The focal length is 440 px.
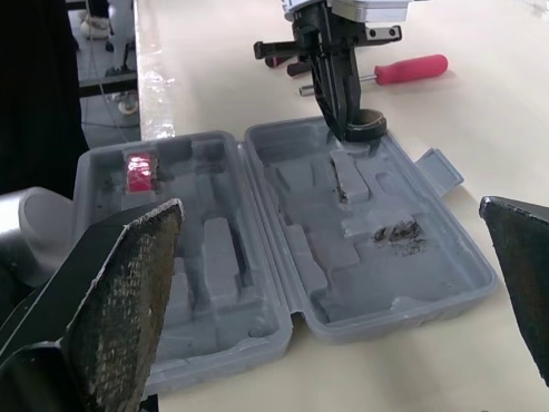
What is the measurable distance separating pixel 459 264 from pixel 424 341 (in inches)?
2.23

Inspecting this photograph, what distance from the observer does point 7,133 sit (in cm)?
84.8

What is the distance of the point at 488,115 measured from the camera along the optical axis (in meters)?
0.401

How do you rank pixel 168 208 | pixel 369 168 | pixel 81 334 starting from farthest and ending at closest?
pixel 369 168, pixel 168 208, pixel 81 334

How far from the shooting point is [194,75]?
474mm

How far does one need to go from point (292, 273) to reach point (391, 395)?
83mm

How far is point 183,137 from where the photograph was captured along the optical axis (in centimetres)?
34.8

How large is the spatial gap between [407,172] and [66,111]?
78.8cm

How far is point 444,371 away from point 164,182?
227 millimetres

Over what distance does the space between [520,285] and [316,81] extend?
0.922 feet

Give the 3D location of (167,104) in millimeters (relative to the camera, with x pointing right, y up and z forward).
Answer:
(-106, 102, 432)

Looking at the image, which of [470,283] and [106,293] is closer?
[106,293]

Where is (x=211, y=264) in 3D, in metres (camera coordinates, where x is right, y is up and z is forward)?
(-0.039, -0.035, 0.268)

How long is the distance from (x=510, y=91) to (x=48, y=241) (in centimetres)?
47.6

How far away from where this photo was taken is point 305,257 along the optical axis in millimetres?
269

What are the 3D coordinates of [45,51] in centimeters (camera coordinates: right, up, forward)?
(-43.3, 29.2, 82.0)

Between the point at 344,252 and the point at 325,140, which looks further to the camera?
the point at 325,140

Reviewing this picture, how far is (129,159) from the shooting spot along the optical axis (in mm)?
339

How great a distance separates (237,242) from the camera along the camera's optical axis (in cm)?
28.3

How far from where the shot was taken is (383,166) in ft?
1.099

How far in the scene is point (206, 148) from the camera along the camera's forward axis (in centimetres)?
35.0

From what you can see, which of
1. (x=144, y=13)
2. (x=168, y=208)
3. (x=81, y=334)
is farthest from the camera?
(x=144, y=13)
